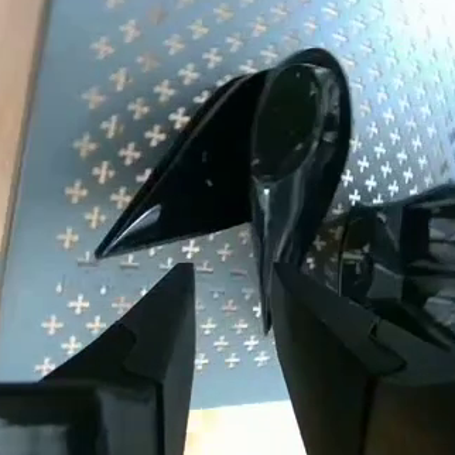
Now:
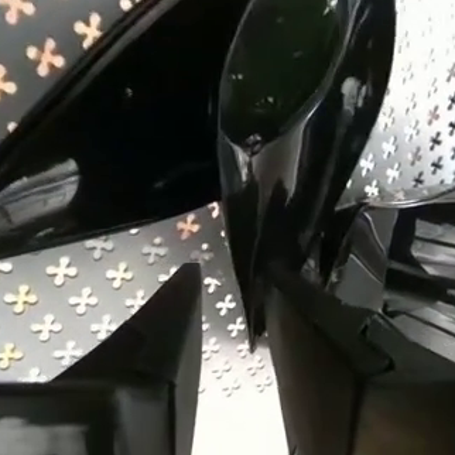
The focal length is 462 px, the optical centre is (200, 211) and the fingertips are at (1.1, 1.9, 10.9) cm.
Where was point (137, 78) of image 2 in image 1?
[210, 145]
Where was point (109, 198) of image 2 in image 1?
[200, 215]
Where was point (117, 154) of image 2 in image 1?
[201, 187]
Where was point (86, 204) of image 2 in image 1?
[186, 218]
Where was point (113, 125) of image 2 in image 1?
[197, 170]
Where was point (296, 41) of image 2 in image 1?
[286, 123]
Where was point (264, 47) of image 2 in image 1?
[268, 127]
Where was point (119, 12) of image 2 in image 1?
[197, 105]
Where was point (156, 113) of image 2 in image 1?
[222, 161]
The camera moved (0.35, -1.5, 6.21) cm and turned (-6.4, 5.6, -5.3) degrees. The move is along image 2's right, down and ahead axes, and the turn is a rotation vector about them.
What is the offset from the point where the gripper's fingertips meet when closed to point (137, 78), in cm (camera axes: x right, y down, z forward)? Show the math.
Same point in image 1: (210, 145)
Lens distortion: small
With the camera's turn undone = (210, 145) rotated by (6.4, -5.6, 5.3) degrees = (173, 90)
Disparity in x = 173 − 137 = 36 px
Pixels from centre = 173 − 200 = -27 px
Depth = (focal length × move right − pixels from centre × move ahead) / disparity = (462 × 0.35 − (-27) × 6.21) / 36 = (161.7 − (-167.67)) / 36 = 329.37 / 36 = 9.1 cm
Right of the camera = (x − centre x) × depth / focal length = (137 − 200) × 9.1 / 462 = -1.2 cm
Down from the camera = (y − centre y) × depth / focal length = (78 − 211) × 9.1 / 462 = -2.6 cm
From the fingertips = (right, down, depth) − fingertips = (-1.2, -2.6, 9.1) − (1.1, 1.9, 10.9) = (-2.3, -4.5, -1.8) cm
Would closing now pinch that exact spot? no
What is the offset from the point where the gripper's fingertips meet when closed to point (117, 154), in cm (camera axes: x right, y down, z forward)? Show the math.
Same point in image 1: (201, 187)
Lens distortion: small
With the camera's turn undone = (201, 187) rotated by (6.4, -5.6, 5.3) degrees = (160, 133)
Disparity in x = 160 − 117 = 43 px
Pixels from centre = 160 − 200 = -40 px
Depth = (focal length × move right − pixels from centre × move ahead) / disparity = (462 × 0.35 − (-40) × 6.21) / 43 = (161.7 − (-248.4)) / 43 = 410.1 / 43 = 9.5 cm
Right of the camera = (x − centre x) × depth / focal length = (117 − 200) × 9.5 / 462 = -1.7 cm
Down from the camera = (y − centre y) × depth / focal length = (154 − 211) × 9.5 / 462 = -1.2 cm
From the fingertips = (right, down, depth) − fingertips = (-1.7, -1.2, 9.5) − (1.1, 1.9, 10.9) = (-2.8, -3.1, -1.4) cm
Would closing now pinch that exact spot? no
